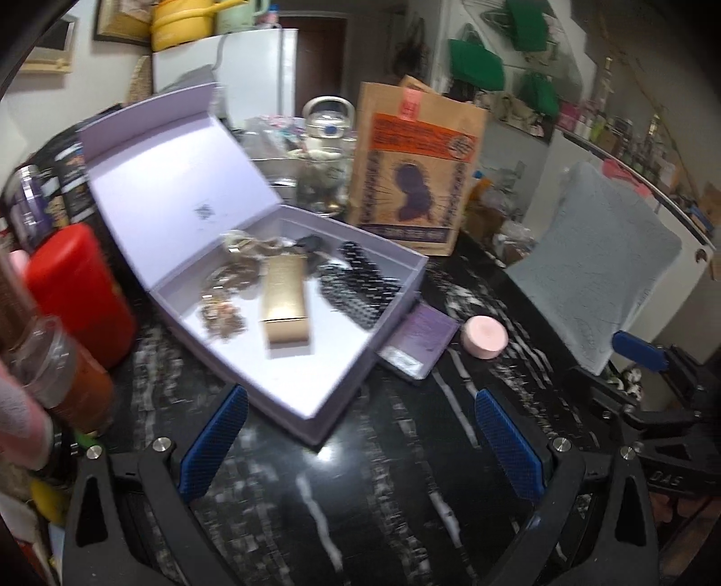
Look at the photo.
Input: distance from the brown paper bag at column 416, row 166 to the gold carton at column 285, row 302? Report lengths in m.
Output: 0.22 m
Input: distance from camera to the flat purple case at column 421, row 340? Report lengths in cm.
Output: 28 cm
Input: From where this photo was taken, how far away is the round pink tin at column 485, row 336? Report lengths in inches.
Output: 11 in
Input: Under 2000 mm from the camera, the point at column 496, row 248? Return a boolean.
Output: True
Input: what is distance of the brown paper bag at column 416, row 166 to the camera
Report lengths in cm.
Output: 31 cm
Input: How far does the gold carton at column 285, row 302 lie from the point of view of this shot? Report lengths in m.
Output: 0.26 m
